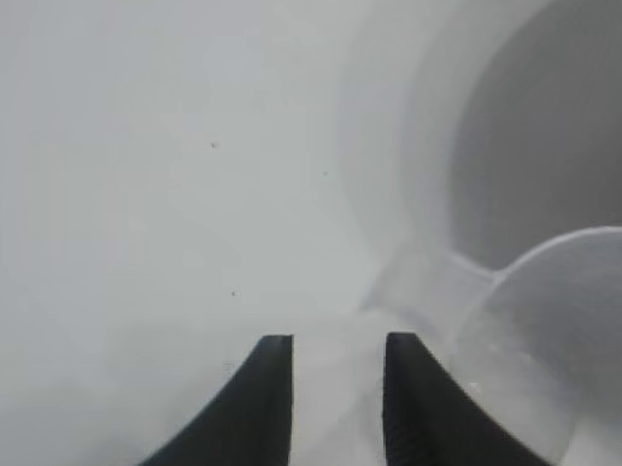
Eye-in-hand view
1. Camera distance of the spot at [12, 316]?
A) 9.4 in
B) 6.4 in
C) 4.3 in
A) 9.4 in
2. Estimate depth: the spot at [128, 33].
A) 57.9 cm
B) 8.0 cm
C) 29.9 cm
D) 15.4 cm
C) 29.9 cm
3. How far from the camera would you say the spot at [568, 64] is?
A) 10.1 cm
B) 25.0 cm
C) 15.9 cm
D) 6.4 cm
B) 25.0 cm
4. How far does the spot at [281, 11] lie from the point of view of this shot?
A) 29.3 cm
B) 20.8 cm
A) 29.3 cm
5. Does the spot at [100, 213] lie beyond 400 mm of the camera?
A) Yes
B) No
B) No
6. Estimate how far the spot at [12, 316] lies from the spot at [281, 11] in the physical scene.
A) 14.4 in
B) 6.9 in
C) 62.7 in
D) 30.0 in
B) 6.9 in
